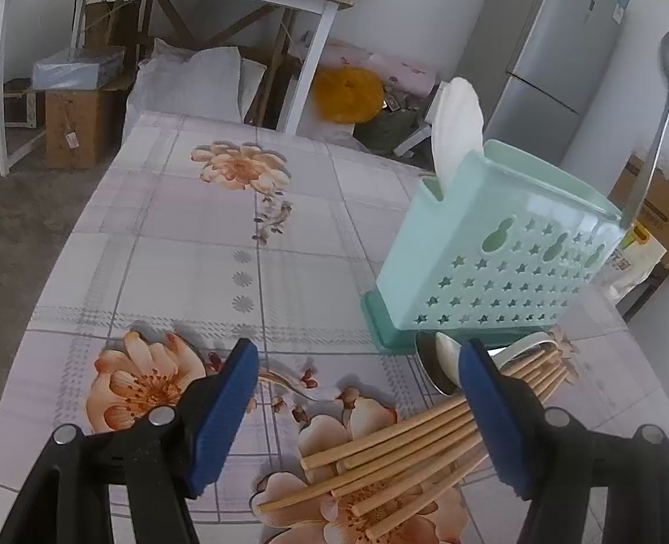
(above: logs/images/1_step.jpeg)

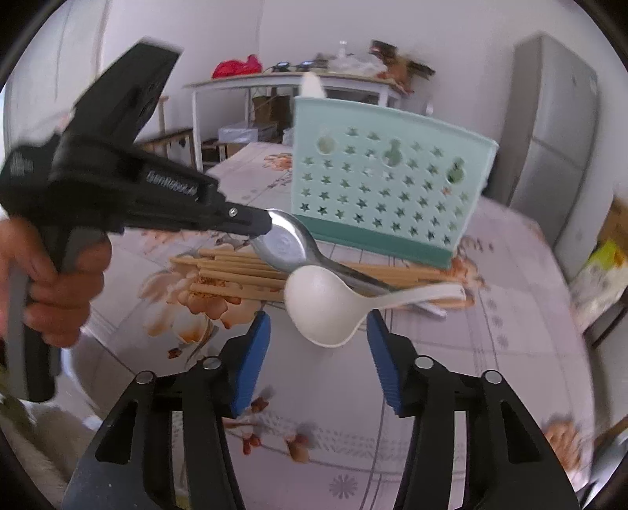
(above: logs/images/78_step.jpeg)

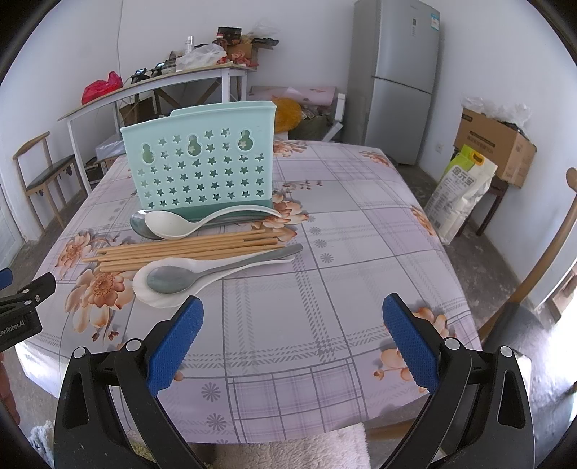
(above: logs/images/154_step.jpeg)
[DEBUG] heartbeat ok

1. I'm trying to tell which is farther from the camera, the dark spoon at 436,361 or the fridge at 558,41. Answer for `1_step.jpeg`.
fridge
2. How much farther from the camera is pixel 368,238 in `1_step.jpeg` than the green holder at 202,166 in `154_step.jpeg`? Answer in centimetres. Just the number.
10.6
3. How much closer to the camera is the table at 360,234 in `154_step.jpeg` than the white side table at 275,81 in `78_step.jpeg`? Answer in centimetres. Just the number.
59.6
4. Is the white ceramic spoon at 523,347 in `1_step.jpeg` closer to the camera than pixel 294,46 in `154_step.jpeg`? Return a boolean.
True
